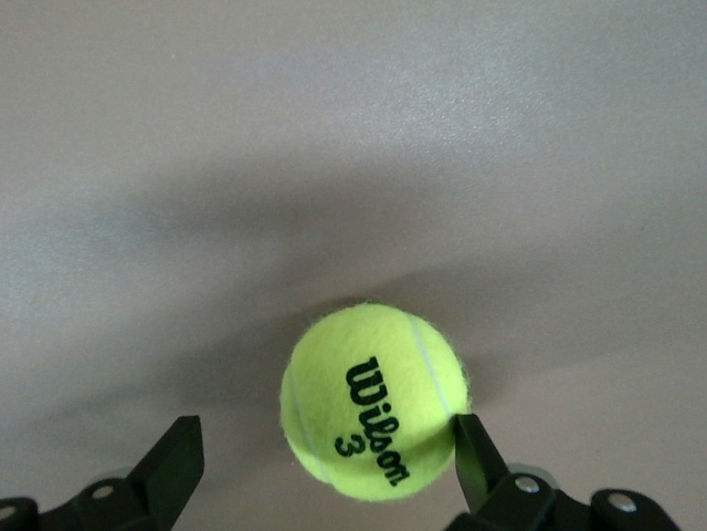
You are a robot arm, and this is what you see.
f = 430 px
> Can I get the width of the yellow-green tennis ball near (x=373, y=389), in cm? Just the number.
6.1
